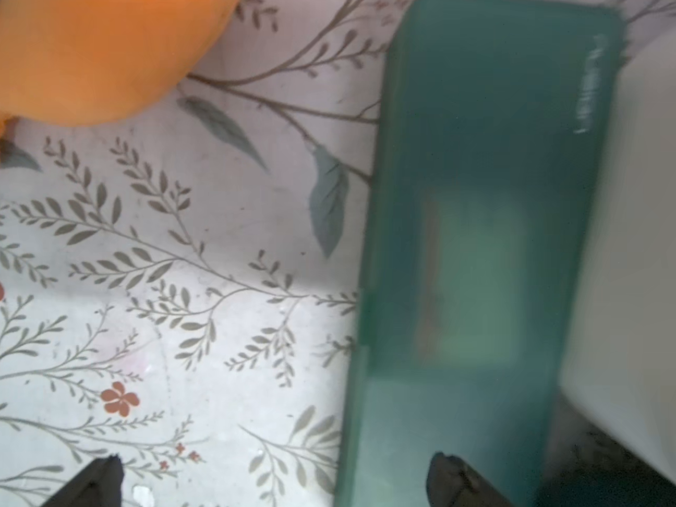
[request] To tow the green case at (x=503, y=69) further from the centre of the photo, which side of it should the rope be tied to, right or left?
a) left
b) right
[reply] b
[request] If the gripper moved a little to the left in this view, would it get closer to the orange plush at (x=71, y=51)?
a) no
b) yes
[reply] b
